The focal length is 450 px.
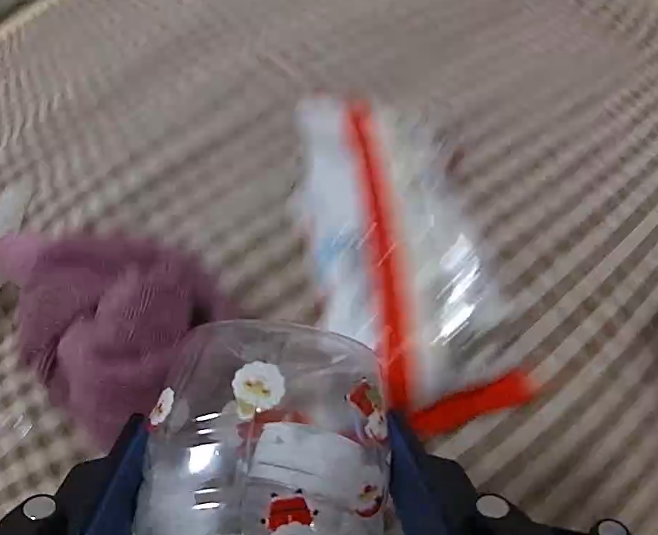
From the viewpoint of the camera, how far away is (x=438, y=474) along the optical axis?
9.1 cm

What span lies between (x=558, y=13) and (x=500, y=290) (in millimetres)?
289

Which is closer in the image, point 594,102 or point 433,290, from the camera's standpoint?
point 433,290

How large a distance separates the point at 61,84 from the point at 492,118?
1.172ft

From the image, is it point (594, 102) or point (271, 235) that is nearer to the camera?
point (271, 235)

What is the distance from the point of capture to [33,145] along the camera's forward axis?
284 millimetres

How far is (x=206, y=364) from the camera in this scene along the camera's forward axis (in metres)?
0.112

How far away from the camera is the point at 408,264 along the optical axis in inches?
6.51

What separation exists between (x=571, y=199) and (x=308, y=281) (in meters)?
0.149

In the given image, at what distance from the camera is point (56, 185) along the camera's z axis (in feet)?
0.835

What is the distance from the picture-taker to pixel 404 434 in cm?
10.9

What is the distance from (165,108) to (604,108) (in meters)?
0.302

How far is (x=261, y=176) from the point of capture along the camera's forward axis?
233mm

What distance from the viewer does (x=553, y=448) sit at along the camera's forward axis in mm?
154

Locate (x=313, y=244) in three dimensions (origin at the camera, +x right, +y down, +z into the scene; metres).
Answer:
(-0.007, -0.011, 0.208)

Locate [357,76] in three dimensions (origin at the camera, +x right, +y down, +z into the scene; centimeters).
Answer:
(2.2, -12.4, 26.9)

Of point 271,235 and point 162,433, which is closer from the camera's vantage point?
point 162,433

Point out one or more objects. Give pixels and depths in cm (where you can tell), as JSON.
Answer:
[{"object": "checked bedspread", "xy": [557, 147], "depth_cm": 23.0}, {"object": "clear plastic bottle", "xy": [261, 531]}, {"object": "purple cloth", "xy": [110, 321], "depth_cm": 14.6}]
